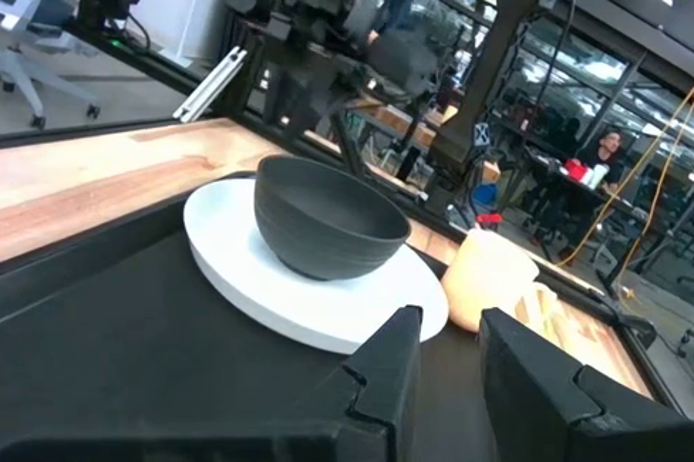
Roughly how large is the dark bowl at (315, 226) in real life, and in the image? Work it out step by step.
Real span ≈ 12.8 cm
Edges: (254, 196), (394, 252)
Span in the image = sqrt((394 - 254)^2 + (252 - 196)^2) = 151 px
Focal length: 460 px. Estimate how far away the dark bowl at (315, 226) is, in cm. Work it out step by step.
Depth = focal length * real span / span in the image = 460 * 12.8 / 151 = 39.0 cm
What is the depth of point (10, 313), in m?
0.26
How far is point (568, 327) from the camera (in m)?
0.69
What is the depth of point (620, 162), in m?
4.54
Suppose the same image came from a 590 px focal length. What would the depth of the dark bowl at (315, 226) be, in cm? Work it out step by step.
Depth = focal length * real span / span in the image = 590 * 12.8 / 151 = 50.0 cm
